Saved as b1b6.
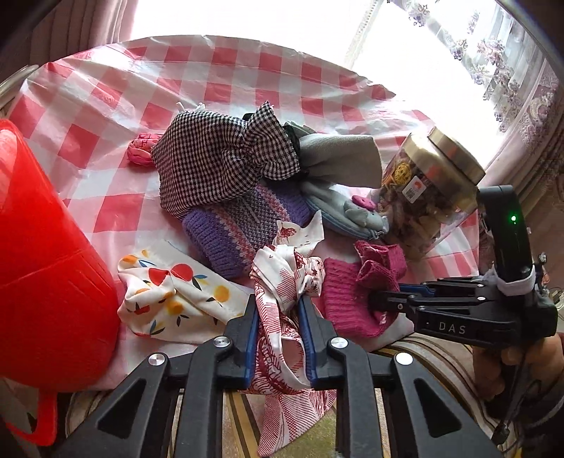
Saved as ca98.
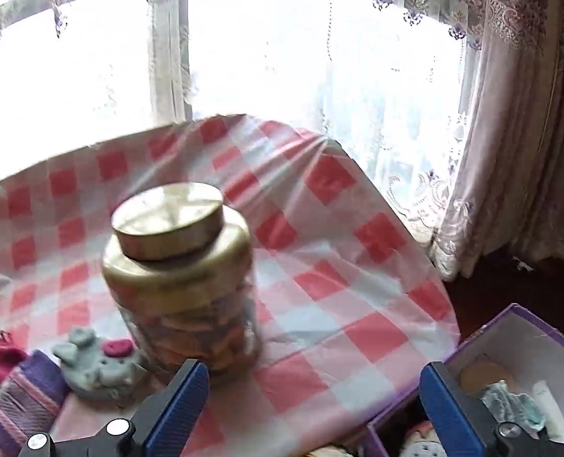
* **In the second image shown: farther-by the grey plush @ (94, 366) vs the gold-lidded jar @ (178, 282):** 4.3 cm
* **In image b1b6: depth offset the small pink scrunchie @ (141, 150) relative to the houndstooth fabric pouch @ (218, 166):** 5.0 cm
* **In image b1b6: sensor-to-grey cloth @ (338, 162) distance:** 23.3 cm
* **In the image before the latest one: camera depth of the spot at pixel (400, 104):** 47.4 cm
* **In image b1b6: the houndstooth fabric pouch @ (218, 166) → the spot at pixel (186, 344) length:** 14.9 cm
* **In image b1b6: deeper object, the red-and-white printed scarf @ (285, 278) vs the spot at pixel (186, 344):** the spot at pixel (186, 344)
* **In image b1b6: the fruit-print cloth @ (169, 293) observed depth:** 13.2 cm
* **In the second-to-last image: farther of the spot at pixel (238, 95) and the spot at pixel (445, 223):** the spot at pixel (238, 95)
